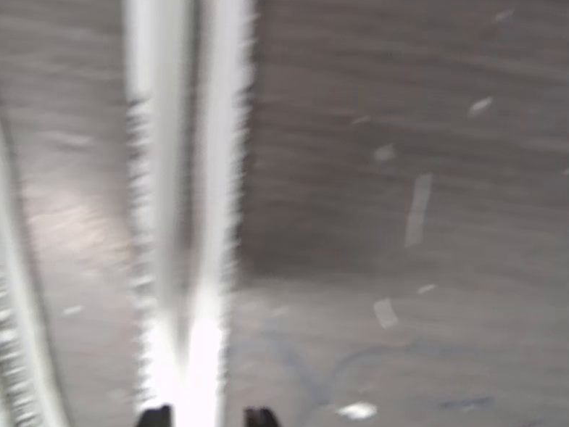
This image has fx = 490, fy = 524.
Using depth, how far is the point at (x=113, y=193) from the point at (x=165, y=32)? roughly 1.4 in
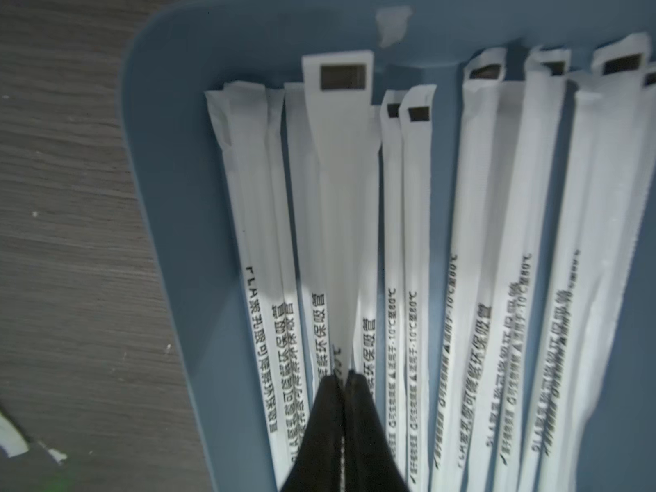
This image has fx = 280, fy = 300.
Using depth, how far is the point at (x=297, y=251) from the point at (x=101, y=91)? roughly 4.0 in
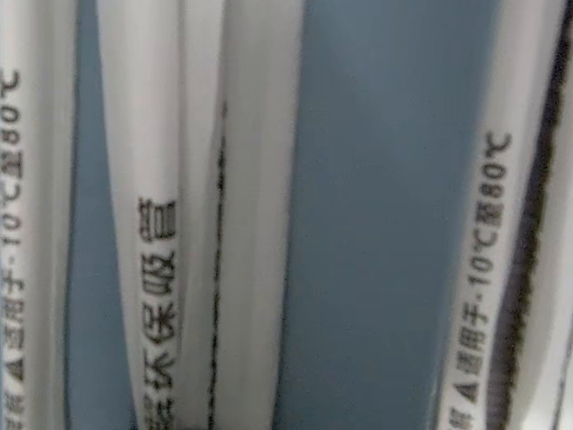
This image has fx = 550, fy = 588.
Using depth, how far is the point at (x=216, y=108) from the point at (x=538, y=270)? roughly 2.3 in
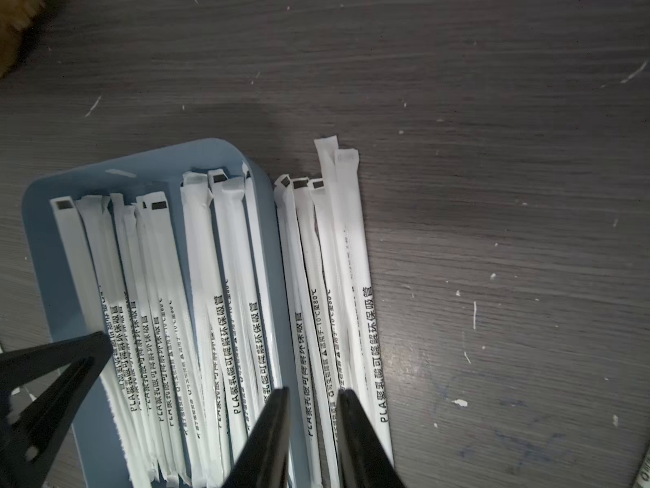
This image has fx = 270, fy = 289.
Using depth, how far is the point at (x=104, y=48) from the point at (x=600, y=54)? roughly 12.6 in
